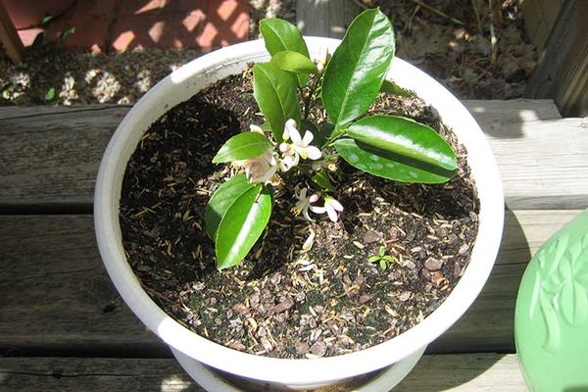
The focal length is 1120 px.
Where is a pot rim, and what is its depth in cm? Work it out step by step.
Pixel: (297, 367)
Edge pixels: (97, 225), (500, 234)
Apparent span = √((500 − 97)² + (234 − 225)²) = 403 px
Actual span ≈ 29.4 cm
Depth = focal length × actual span ÷ apparent span = 1120 × 29.4 ÷ 403 = 81.7 cm
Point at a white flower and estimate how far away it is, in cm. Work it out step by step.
Pixel: (298, 144)
Edge pixels: (284, 124), (313, 160)
Apparent span = √((313 − 284)² + (160 − 124)²) = 46 px
Actual span ≈ 3.2 cm
Depth = focal length × actual span ÷ apparent span = 1120 × 3.2 ÷ 46 = 77.9 cm
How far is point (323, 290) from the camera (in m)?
0.852
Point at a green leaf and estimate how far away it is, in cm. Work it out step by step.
Pixel: (358, 68)
Edge pixels: (335, 126), (380, 12)
Apparent span = √((380 − 335)² + (126 − 12)²) = 123 px
Actual span ≈ 8.8 cm
Depth = focal length × actual span ÷ apparent span = 1120 × 8.8 ÷ 123 = 80.1 cm
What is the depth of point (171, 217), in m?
0.877
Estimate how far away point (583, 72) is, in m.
1.014
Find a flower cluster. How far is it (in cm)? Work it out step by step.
Pixel: (288, 162)
Edge pixels: (250, 125), (338, 218)
Apparent span = √((338 − 250)² + (218 − 125)²) = 128 px
Actual span ≈ 9.0 cm
Depth = focal length × actual span ÷ apparent span = 1120 × 9.0 ÷ 128 = 78.8 cm
